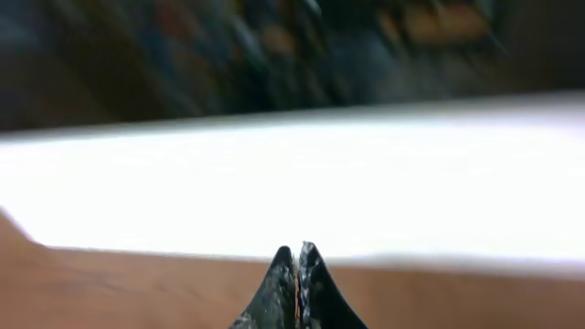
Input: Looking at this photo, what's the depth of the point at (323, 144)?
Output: 0.576 m.
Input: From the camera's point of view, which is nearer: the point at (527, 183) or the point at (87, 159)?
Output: The point at (527, 183).
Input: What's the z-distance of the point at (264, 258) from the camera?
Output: 0.764 m.
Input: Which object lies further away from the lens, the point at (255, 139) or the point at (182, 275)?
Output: The point at (182, 275).
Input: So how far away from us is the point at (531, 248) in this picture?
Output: 0.671 m.
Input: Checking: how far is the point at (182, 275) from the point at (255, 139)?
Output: 0.432 m.
